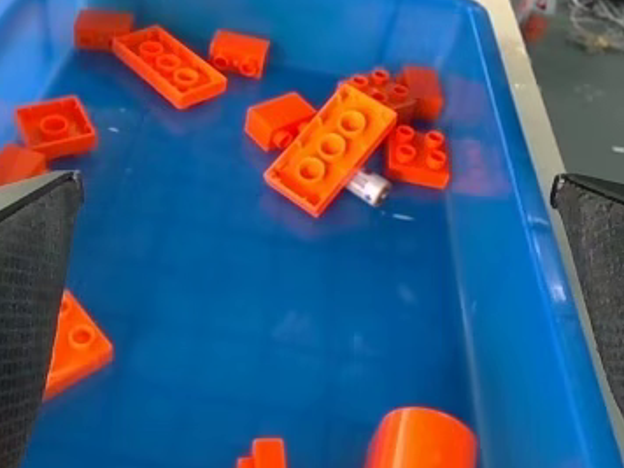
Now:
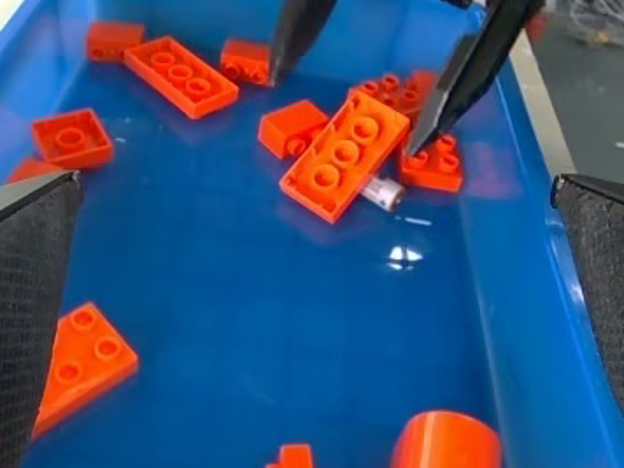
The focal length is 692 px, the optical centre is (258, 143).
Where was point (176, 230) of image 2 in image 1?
[157, 220]
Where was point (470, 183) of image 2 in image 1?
[457, 179]
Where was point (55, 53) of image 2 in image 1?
[41, 39]
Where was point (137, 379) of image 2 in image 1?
[112, 369]
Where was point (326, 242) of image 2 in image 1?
[310, 236]
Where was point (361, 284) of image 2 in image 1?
[343, 279]
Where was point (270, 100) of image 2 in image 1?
[259, 92]
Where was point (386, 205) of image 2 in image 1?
[371, 200]
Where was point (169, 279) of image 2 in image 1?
[148, 269]
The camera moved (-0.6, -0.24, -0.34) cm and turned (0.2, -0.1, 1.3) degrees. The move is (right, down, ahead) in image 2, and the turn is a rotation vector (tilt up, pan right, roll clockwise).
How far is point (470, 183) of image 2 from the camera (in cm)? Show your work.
Same point in image 1: (457, 179)
Lens distortion: small
Corrected for the turn = (457, 179) rotated by (-0.2, 0.1, -1.3) degrees = (459, 177)
Disparity in x = 459 - 470 = -11 px
Pixels from centre = 459 - 258 = 201 px
Depth = (focal length * move right - pixels from centre * move ahead) / disparity = (692 * (-0.6) - 201 * (-0.34)) / (-11) = (-415.2 - (-68.34)) / (-11) = -346.86 / (-11) = 31.5 cm
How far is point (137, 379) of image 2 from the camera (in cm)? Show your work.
Same point in image 1: (112, 369)
Lens distortion: small
Corrected for the turn = (112, 369) rotated by (-0.2, 0.1, -1.3) degrees = (118, 375)
Disparity in x = 118 - 137 = -19 px
Pixels from centre = 118 - 258 = -140 px
Depth = (focal length * move right - pixels from centre * move ahead) / disparity = (692 * (-0.6) - (-140) * (-0.34)) / (-19) = (-415.2 - 47.6) / (-19) = -462.8 / (-19) = 24.4 cm
